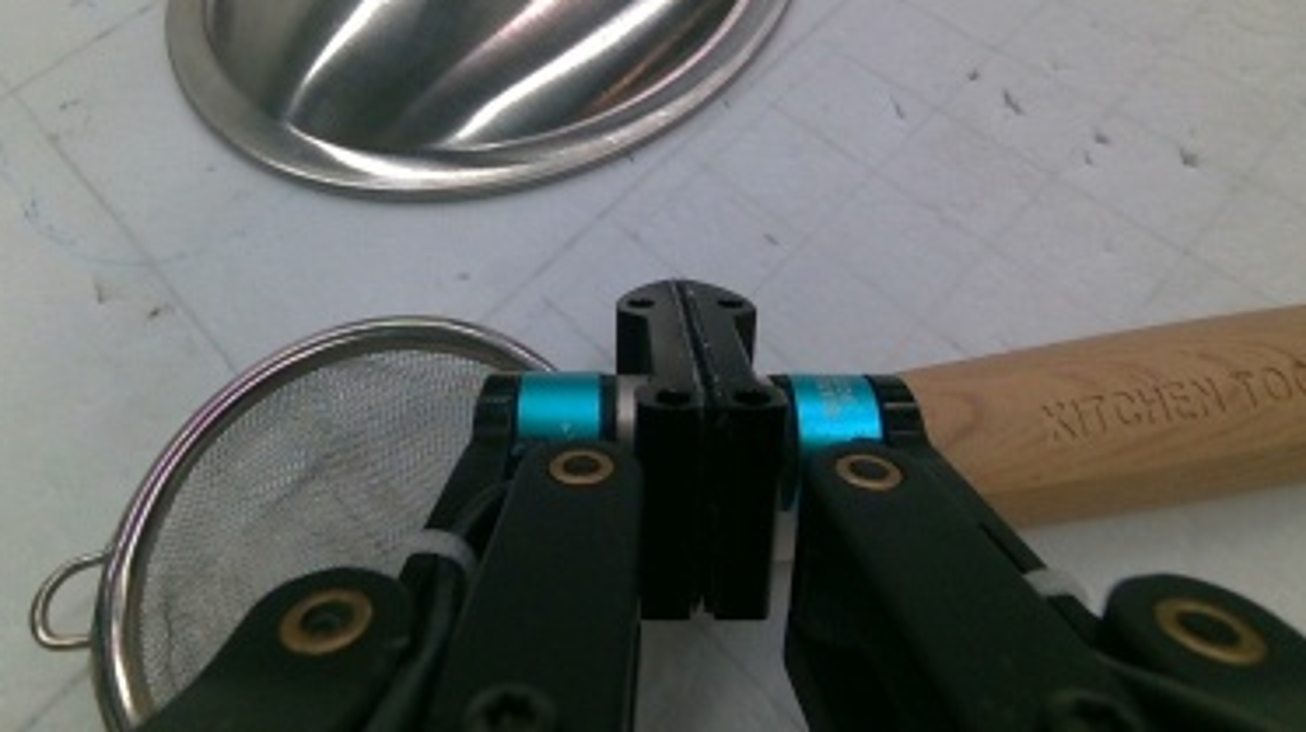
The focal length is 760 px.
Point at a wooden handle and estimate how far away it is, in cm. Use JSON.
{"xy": [1125, 425], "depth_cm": 9.9}
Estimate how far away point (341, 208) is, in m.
0.146
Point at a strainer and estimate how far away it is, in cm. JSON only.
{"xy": [302, 485], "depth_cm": 10.6}
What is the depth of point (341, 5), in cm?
16.0
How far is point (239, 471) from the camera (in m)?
0.106
